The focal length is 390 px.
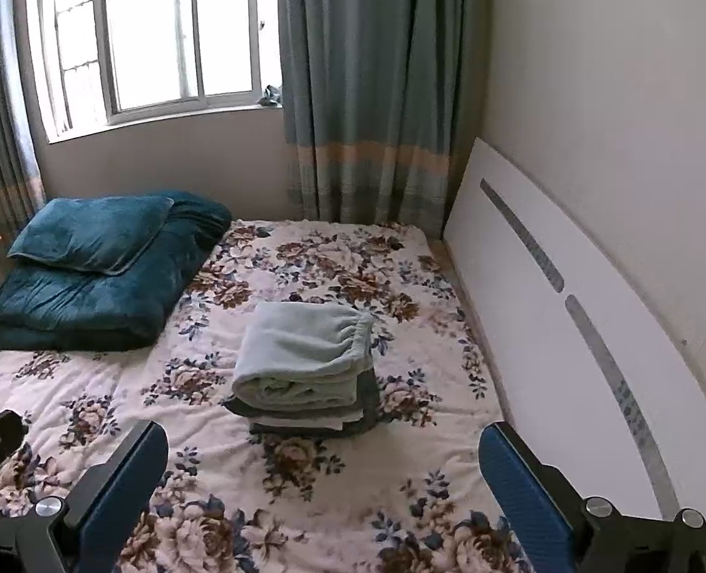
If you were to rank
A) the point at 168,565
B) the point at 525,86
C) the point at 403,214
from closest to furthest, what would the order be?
1. the point at 168,565
2. the point at 525,86
3. the point at 403,214

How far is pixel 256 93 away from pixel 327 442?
4.958 feet

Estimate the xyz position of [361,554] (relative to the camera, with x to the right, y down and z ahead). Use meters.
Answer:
(0.025, 0.487, 0.572)

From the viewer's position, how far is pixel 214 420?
797 mm

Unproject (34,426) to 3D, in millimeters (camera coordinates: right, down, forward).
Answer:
(-806, 343, 665)

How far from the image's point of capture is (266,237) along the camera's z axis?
1530 millimetres

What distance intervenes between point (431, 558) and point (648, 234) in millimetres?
831

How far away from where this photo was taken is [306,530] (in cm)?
60.1

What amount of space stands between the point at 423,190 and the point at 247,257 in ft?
2.755

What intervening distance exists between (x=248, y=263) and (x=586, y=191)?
114.6cm

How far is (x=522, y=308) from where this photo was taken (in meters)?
1.096

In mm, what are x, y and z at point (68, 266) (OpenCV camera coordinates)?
(-917, -83, 986)

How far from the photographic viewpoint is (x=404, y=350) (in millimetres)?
1059

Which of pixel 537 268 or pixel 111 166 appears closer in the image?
pixel 537 268

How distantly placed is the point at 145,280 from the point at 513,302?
3.717ft

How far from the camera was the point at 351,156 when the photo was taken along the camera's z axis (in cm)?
157.8

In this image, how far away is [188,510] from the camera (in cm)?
59.7

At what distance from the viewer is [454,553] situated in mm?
579

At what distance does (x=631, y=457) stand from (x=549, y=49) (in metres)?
1.241

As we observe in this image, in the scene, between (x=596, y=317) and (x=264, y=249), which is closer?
(x=596, y=317)

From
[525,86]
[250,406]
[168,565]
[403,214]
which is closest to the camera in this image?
[168,565]

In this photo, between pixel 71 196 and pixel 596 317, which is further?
pixel 71 196

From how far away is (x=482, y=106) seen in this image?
153.8cm
